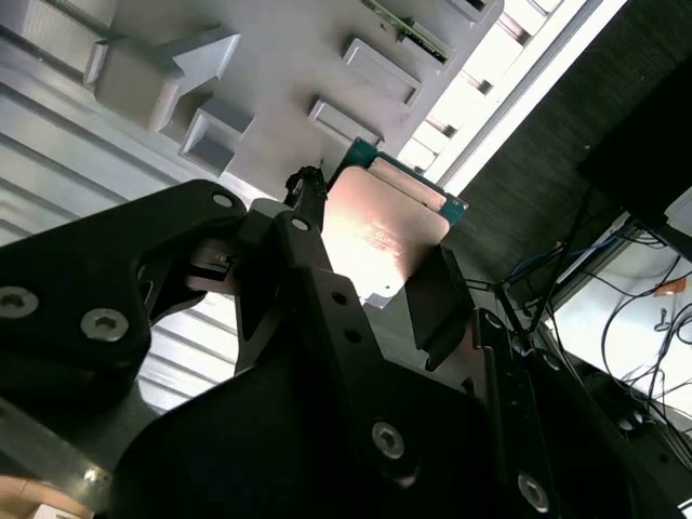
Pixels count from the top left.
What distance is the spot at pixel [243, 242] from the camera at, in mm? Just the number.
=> 106
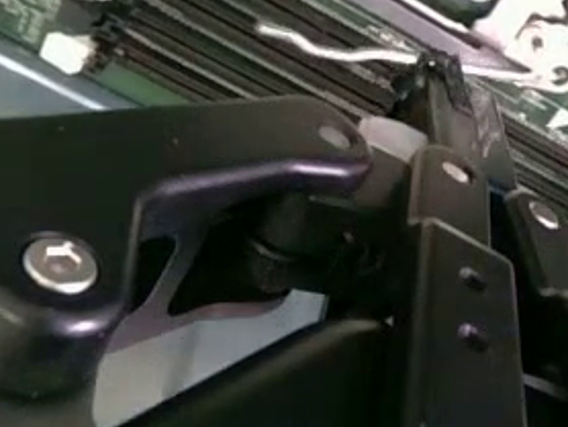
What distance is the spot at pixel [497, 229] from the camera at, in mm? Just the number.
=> 121
